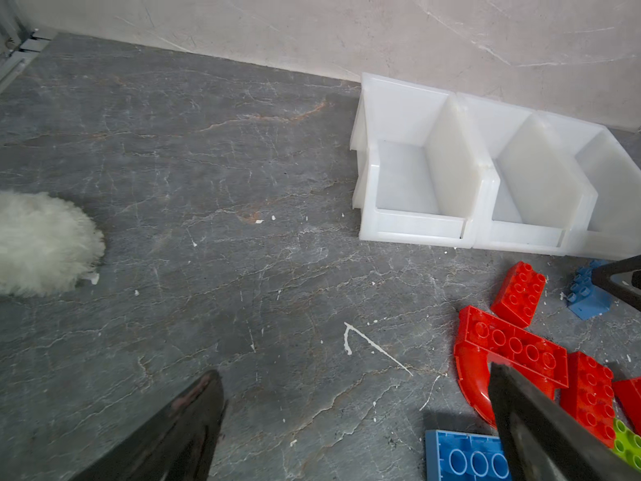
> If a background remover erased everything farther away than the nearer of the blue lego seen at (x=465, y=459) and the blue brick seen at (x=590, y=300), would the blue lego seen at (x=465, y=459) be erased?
No
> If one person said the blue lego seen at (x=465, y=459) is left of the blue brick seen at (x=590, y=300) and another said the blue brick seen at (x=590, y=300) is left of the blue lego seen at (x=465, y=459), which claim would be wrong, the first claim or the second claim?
The second claim
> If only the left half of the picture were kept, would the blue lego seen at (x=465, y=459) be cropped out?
Yes
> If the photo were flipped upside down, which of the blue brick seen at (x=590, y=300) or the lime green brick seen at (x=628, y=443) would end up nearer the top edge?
The lime green brick
